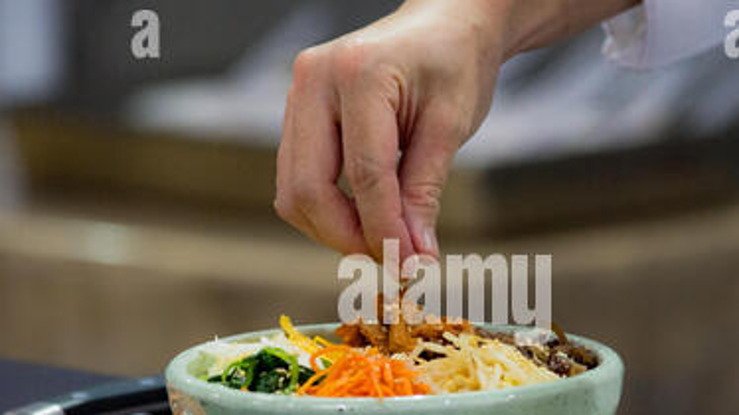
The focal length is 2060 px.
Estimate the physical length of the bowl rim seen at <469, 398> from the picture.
19.4 cm

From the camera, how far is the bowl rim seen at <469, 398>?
82.4 cm

